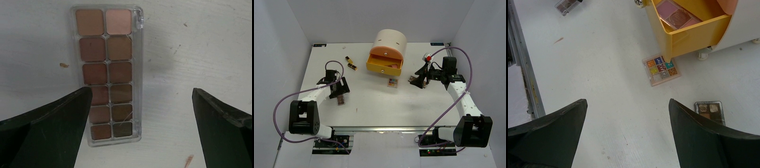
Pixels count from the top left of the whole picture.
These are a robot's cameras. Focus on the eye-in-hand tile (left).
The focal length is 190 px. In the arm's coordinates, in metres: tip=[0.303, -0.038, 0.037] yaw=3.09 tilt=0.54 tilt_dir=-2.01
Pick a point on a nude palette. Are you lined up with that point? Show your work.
Nude palette: pixel (106, 76)
Spot straight below the gripper: (136, 80)
Error right in the picture: about -0.026 m
Error up in the picture: about 0.008 m
Picture right, in the arm's axes = (cos(yaw), sin(yaw)) = (cos(3.09), sin(3.09)) = (-0.999, 0.052)
Picture up, in the arm's axes = (-sin(yaw), cos(yaw)) = (-0.052, -0.999)
Move = error right * picture right + error up * picture up = -0.026 * (-0.999, 0.052) + 0.008 * (-0.052, -0.999) = (0.026, -0.009) m
Target = tip + move = (0.303, -0.038) + (0.026, -0.009) = (0.329, -0.047) m
Length of the move = sqrt(0.026^2 + (-0.009)^2) = 0.028 m
Lined up (within 0.02 m)? 0.028 >= 0.02, so no
